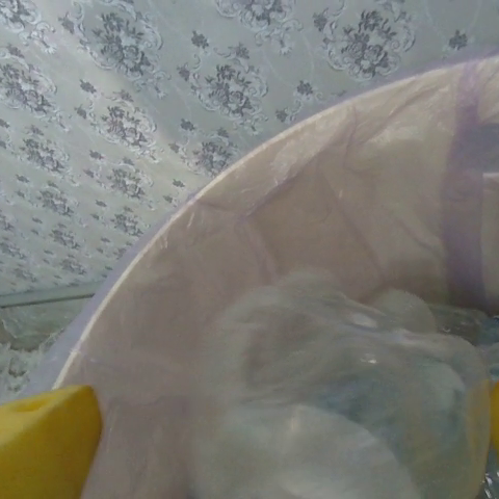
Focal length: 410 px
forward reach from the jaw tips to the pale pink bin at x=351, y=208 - 0.11 m
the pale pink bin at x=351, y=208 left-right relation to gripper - right
